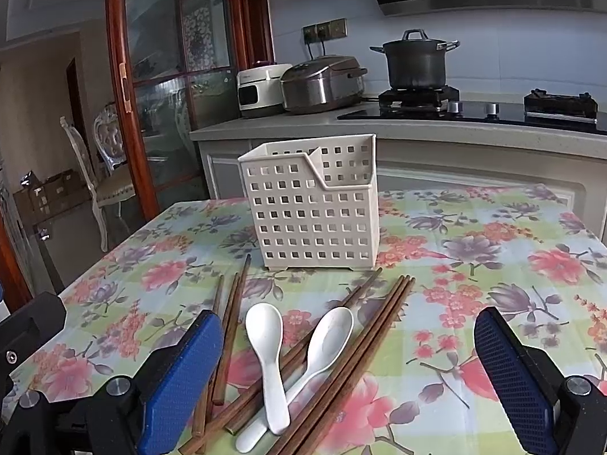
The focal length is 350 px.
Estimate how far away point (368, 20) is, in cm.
136.5
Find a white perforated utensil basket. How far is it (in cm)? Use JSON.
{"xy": [310, 191], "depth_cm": 38.6}
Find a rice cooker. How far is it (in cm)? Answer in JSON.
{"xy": [260, 94], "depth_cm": 139.6}
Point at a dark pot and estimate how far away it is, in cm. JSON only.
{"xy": [415, 60], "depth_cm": 98.3}
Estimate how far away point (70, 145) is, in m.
4.38
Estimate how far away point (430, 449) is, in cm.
20.1
